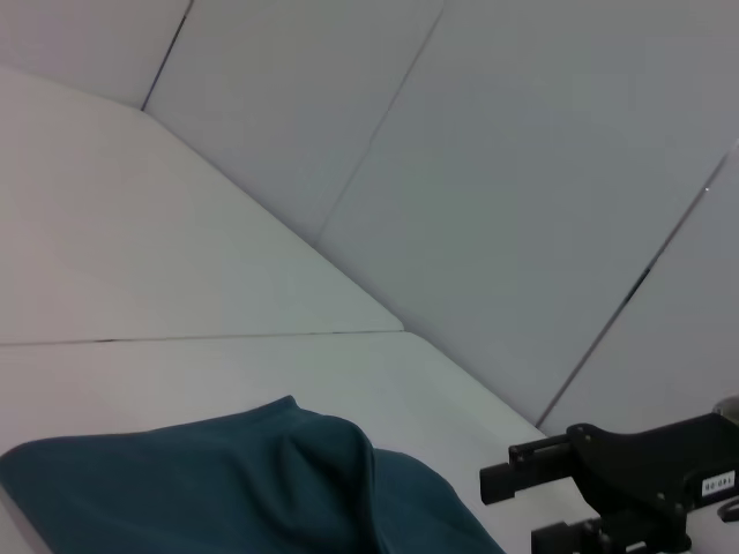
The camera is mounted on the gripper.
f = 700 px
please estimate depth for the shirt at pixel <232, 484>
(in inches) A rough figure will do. 15 in, roughly.
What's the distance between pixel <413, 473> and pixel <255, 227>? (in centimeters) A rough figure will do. Straight line: 49 cm.
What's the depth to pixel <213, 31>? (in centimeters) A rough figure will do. Close to 109 cm.
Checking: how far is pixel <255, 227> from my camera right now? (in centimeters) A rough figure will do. That's 91 cm.
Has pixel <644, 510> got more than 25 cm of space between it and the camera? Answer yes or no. yes
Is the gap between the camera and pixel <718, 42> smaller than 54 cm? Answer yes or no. no
